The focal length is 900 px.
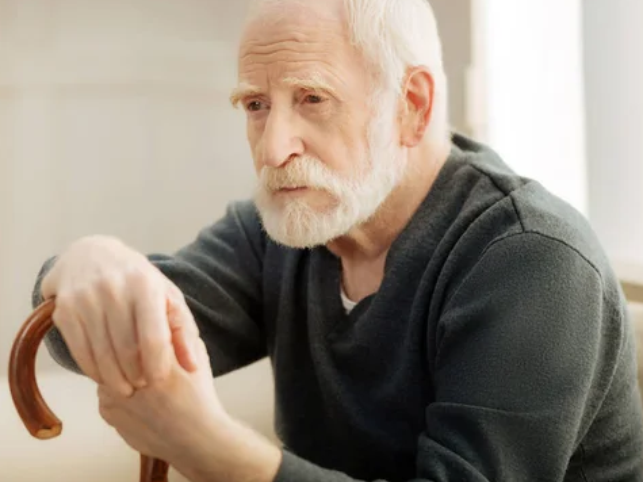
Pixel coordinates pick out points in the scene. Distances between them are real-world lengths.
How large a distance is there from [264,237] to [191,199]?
1.04 m

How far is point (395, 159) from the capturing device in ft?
4.01

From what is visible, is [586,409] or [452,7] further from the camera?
[452,7]

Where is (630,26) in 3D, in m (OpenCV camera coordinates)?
(0.71, -0.49, 2.07)

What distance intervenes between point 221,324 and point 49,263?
270 millimetres

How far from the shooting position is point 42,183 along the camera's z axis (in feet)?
7.64

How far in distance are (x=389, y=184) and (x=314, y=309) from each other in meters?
0.22

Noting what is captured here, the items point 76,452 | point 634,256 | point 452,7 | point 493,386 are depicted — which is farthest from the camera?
point 452,7

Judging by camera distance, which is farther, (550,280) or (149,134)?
(149,134)

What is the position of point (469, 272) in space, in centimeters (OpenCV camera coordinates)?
(17, 4, 106)

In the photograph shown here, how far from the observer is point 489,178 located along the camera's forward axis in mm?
1183

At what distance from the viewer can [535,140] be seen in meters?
2.44

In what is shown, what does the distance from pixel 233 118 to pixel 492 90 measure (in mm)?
734

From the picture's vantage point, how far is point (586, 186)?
7.43 feet

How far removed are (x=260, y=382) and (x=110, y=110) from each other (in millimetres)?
921

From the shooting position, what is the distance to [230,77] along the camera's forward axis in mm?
2420

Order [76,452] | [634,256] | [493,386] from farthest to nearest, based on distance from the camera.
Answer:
[634,256] > [76,452] > [493,386]

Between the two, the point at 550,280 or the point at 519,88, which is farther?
the point at 519,88

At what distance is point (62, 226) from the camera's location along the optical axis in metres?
2.36

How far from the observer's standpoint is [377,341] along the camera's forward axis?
1.20 m

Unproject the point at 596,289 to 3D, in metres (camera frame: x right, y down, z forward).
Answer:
(0.31, 0.05, 1.02)

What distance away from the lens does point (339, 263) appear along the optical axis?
4.34ft

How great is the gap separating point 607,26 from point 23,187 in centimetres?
150
